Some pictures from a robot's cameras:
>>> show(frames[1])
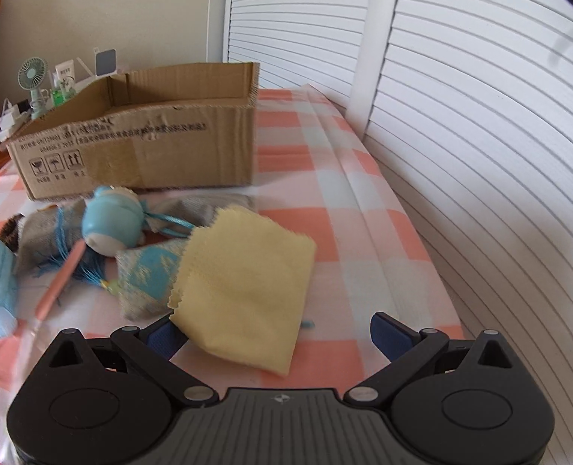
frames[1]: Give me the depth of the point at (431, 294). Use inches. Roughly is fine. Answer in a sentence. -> Looking through the camera, the point at (431, 294) is about 7 inches away.
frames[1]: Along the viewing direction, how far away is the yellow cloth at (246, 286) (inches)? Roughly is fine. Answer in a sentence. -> The z-distance from the camera to the yellow cloth at (246, 286) is 6 inches.
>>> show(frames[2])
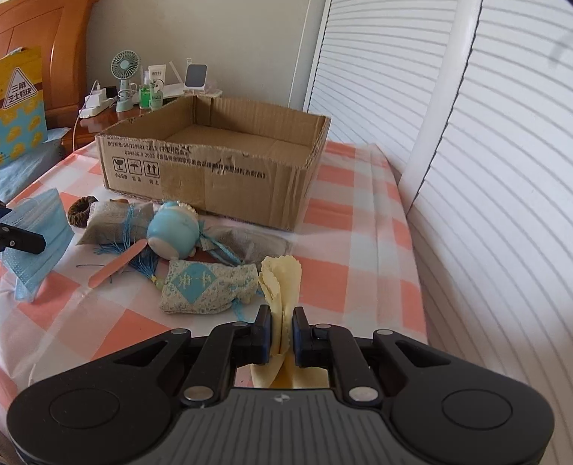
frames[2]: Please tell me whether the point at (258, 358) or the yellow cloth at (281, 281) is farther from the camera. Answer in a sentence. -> Comparing the yellow cloth at (281, 281) and the point at (258, 358), the more distant object is the yellow cloth at (281, 281).
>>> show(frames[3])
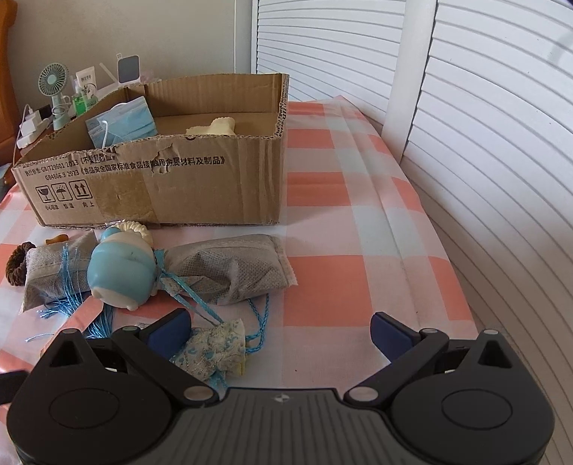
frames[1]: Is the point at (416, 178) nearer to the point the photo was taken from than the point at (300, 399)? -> nope
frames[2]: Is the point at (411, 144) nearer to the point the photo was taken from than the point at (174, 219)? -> nope
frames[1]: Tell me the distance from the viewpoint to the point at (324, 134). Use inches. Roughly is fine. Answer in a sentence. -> Measured from the camera, the point at (324, 134) is 13 inches away.
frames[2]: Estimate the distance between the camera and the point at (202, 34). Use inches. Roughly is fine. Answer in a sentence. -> The range from the camera to the point at (202, 34) is 31 inches.
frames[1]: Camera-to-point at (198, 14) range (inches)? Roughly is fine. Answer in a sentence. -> The camera is separated from the point at (198, 14) by 29 inches.
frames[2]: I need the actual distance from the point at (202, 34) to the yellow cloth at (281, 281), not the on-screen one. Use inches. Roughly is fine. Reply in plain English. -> Straight-line distance, the point at (202, 34) to the yellow cloth at (281, 281): 41 inches.
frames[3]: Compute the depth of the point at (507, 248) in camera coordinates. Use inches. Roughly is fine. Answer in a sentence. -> The camera sees the point at (507, 248) at a depth of 9 inches.
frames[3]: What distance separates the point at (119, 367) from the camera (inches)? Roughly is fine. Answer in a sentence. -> From where the picture was taken, the point at (119, 367) is about 3 inches away.
